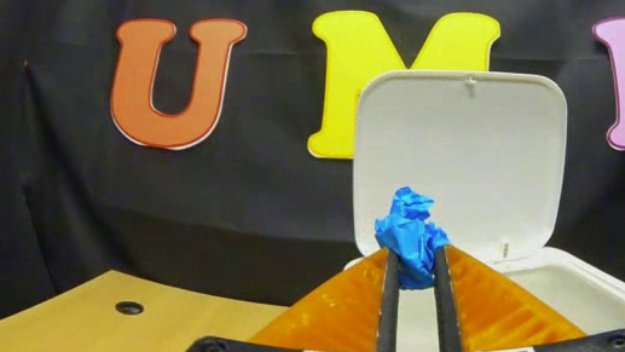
Is the distance from the camera to the spot at pixel <152, 261> greater than the distance to the spot at pixel <375, 64>?
Answer: Yep
Which is the more faraway one, the paper at <411, 235> or the lid at <459, 156>?
Answer: The lid
Please estimate how far the lid at <459, 156> lies from the bin at <580, 295>. In cm, please.
Answer: 17.2cm
Tell me: the bin at <580, 295> or the spot at pixel <190, 71>, which is nearer the camera?
Answer: The bin at <580, 295>
